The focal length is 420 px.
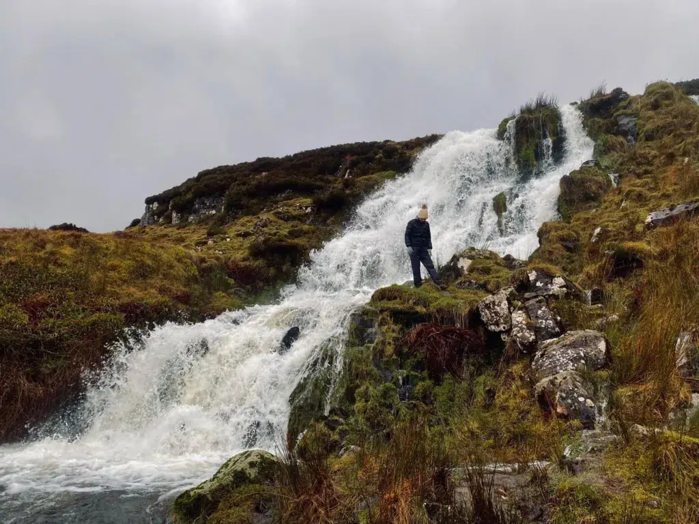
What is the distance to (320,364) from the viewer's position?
309 inches

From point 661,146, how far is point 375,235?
991 cm

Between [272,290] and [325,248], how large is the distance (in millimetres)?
2840

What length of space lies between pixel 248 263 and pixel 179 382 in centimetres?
580

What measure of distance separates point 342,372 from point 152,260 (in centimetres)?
749

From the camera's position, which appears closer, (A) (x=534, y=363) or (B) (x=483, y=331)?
(A) (x=534, y=363)

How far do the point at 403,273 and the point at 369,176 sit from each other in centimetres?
968

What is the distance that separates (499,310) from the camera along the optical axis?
21.0ft

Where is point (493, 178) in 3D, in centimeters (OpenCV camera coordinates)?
(632, -366, 1836)

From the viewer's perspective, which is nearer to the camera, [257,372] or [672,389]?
[672,389]

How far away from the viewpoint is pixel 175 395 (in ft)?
27.8

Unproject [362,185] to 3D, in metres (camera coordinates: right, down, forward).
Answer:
(0.66, -3.78, 20.84)

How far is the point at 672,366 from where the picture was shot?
3.91 meters

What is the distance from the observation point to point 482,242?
14.1 meters

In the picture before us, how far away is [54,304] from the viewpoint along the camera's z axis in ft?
30.7

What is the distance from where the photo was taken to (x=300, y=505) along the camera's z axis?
333 cm

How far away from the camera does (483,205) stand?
1569 centimetres

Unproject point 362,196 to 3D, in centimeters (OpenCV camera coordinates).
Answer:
(63, -310, 1998)

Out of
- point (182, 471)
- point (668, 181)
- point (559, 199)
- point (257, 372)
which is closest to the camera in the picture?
point (182, 471)

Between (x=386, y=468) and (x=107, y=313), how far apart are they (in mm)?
8682

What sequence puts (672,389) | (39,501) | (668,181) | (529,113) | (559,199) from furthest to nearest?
(529,113), (559,199), (668,181), (39,501), (672,389)

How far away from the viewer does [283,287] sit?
45.4 feet

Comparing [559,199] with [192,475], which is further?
[559,199]
